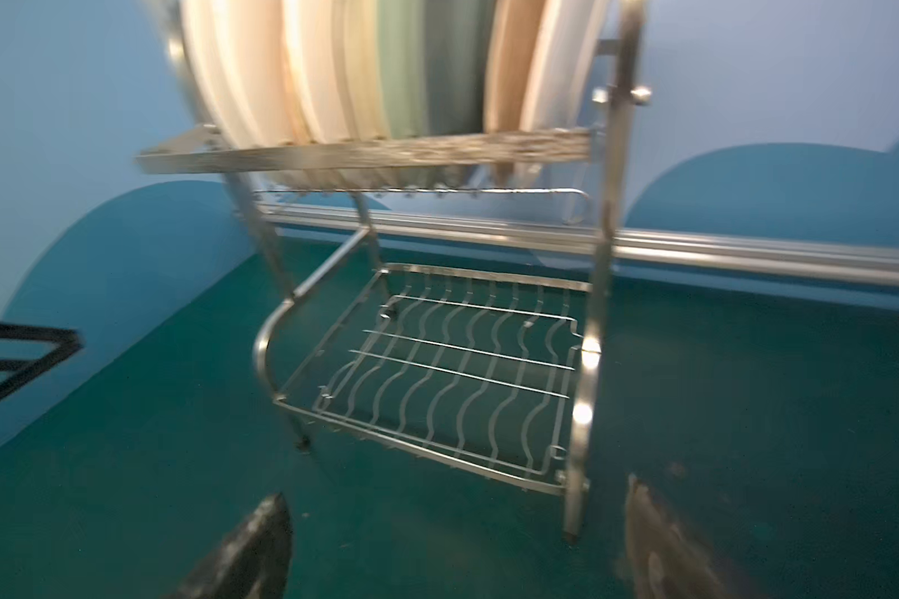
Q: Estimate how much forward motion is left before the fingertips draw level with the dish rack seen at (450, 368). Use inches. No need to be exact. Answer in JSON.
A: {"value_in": 14}
